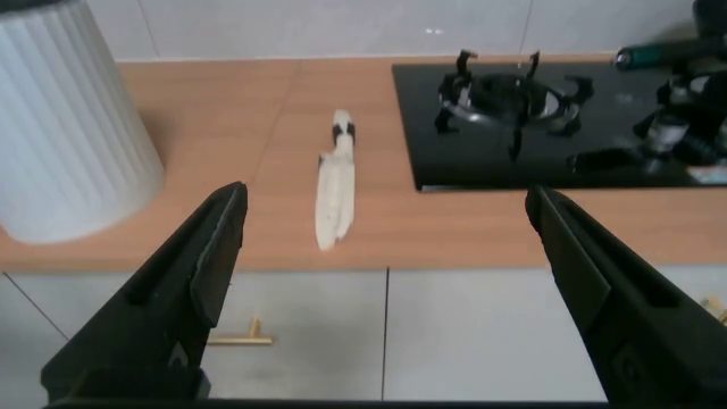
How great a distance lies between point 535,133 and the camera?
488mm

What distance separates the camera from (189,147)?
0.469 m

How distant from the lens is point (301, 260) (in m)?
0.356

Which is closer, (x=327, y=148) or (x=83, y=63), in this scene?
(x=83, y=63)

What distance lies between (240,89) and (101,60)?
0.264 m

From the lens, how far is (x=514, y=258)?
1.121 ft

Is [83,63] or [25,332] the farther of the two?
[25,332]

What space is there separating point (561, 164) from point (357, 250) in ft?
0.908

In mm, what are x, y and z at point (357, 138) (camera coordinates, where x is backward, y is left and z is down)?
(-481, 4, -84)

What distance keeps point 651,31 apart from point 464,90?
57.7 centimetres

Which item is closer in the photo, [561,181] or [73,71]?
[73,71]

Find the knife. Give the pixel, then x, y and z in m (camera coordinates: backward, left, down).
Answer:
[333,199], at (-0.372, 0.027, -0.004)

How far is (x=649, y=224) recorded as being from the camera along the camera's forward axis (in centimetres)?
37.5

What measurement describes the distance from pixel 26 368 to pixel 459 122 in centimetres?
74.6

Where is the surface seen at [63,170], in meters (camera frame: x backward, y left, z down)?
(-0.338, 0.274, -0.030)

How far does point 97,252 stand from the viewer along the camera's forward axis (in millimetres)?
361

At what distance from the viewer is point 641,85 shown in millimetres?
605

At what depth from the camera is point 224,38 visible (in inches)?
31.52
